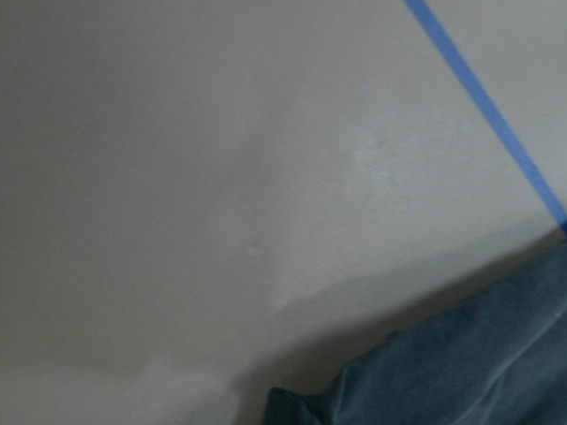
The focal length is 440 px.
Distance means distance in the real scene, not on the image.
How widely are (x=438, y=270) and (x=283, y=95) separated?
125 mm

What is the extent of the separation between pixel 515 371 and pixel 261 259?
0.590 feet

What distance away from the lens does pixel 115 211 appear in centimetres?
16.5

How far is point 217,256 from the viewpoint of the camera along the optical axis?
0.598 feet

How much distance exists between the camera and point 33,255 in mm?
153

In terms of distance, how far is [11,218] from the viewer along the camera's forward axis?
150mm

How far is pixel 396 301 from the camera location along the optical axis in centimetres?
22.3

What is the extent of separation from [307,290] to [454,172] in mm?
109

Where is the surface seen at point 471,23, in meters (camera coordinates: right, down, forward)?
(0.105, -0.105, 0.245)

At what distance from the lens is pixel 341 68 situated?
0.681 feet

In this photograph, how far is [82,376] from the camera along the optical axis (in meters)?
0.160

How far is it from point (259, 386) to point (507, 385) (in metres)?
0.159

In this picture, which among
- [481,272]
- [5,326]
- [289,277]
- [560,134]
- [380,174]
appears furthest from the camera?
[560,134]

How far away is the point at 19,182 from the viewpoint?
15.1cm

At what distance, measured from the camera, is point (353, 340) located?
212mm

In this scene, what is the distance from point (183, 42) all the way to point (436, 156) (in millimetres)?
141

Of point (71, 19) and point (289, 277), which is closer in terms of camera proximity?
point (71, 19)

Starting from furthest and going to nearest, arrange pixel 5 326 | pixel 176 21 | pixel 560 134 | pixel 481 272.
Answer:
pixel 560 134 → pixel 481 272 → pixel 176 21 → pixel 5 326

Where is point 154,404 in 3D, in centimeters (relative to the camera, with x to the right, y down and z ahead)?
(-5.1, 7.6, 17.1)

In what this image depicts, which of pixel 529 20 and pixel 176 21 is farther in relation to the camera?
pixel 529 20

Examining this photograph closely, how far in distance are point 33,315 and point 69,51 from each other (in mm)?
96

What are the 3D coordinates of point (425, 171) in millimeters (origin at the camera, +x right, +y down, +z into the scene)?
(75, -22, 232)
